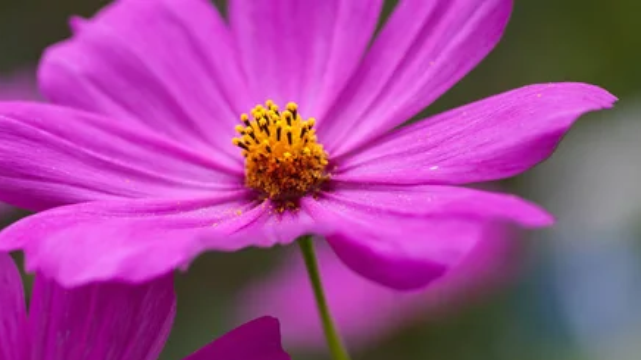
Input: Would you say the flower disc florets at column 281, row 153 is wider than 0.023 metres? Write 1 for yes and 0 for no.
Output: 0
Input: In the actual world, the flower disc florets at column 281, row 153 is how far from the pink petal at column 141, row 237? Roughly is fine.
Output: ~0.03 metres
